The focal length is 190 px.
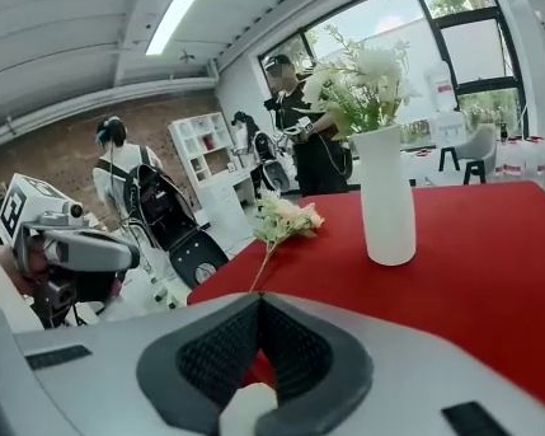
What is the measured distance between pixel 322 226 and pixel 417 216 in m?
0.244

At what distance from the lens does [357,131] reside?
0.820 ft

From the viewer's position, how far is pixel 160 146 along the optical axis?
8.922ft

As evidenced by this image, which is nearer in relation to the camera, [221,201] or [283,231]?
[283,231]

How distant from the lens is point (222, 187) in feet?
9.615

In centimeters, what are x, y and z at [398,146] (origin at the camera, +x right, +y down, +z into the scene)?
(18.5, -10.0, 24.1)

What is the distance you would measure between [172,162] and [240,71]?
6.641ft

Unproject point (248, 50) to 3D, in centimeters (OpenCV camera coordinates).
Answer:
(-38.0, -277.5, 247.9)

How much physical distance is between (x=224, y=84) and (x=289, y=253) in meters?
3.937

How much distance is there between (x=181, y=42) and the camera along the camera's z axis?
74.49 inches

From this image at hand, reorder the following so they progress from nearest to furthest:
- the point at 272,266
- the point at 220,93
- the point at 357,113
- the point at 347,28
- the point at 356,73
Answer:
1. the point at 356,73
2. the point at 357,113
3. the point at 272,266
4. the point at 347,28
5. the point at 220,93

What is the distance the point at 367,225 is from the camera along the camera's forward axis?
30.6 centimetres

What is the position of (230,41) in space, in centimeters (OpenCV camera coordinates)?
(-67.0, -288.8, 234.8)

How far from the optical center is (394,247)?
29.1 centimetres

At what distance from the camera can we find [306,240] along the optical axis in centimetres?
48.9

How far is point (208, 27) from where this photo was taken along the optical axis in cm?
180.1

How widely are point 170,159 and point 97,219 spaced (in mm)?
1478

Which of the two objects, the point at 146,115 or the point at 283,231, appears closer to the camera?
the point at 283,231

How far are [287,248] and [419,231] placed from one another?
30.5 centimetres

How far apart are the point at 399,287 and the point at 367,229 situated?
10.7 centimetres

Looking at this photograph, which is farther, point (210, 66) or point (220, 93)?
point (220, 93)

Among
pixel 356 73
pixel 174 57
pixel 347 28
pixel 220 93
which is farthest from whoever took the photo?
pixel 220 93

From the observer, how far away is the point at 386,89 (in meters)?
0.199
